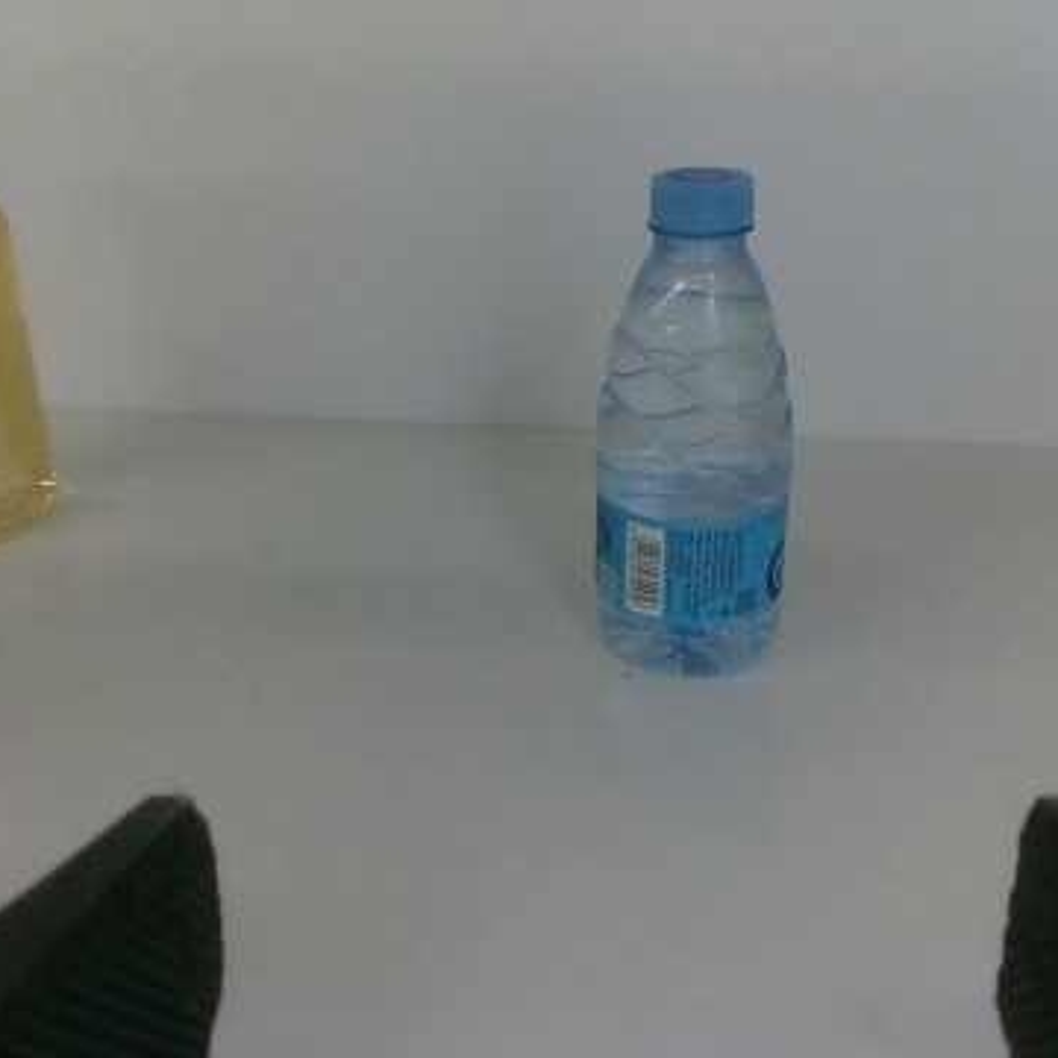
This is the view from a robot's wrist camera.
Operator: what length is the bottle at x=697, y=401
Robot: I'd guess 16.3cm.
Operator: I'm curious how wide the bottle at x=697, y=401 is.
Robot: Best guess: 6.1cm.
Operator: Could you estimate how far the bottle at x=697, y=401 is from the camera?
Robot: Maybe 40.8cm.
